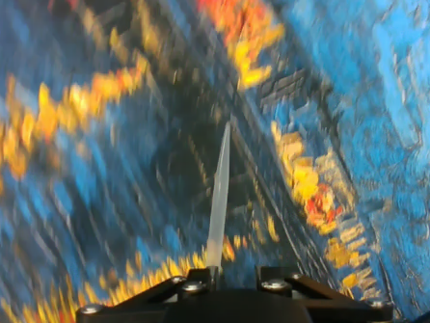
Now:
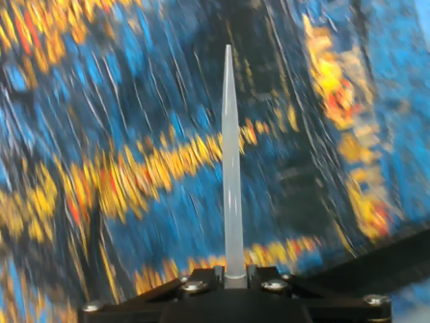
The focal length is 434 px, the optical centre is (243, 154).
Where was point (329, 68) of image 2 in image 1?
[304, 174]
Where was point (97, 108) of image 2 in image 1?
[50, 243]
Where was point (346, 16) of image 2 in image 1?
[317, 120]
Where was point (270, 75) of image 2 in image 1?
[242, 187]
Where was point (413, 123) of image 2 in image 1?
[397, 220]
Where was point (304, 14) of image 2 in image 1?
[271, 122]
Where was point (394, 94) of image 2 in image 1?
[375, 193]
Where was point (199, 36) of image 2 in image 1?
[160, 154]
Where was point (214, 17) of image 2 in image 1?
[174, 133]
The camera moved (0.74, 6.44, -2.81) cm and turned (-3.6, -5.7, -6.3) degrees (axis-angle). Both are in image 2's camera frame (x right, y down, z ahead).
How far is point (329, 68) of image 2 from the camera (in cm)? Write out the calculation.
In image 1: (304, 174)
Lens distortion: small
Corrected for the turn = (304, 174) rotated by (3.6, 5.7, 6.3) degrees = (347, 156)
Parallax in y = 156 - 68 = 88 px
Pixels from centre = 156 - 154 = 2 px
Depth = (focal length * move down - pixels from centre * move ahead) / parallax = (434 * 6.44 - 2 * (-2.81)) / 88 = (2794.96 - (-5.62)) / 88 = 2800.58 / 88 = 31.8 cm
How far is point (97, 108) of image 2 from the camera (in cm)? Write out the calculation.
In image 1: (50, 243)
Lens distortion: small
Corrected for the turn = (50, 243) rotated by (3.6, 5.7, 6.3) degrees = (94, 194)
Parallax in y = 194 - 108 = 86 px
Pixels from centre = 194 - 154 = 40 px
Depth = (focal length * move down - pixels from centre * move ahead) / parallax = (434 * 6.44 - 40 * (-2.81)) / 86 = (2794.96 - (-112.4)) / 86 = 2907.36 / 86 = 33.8 cm
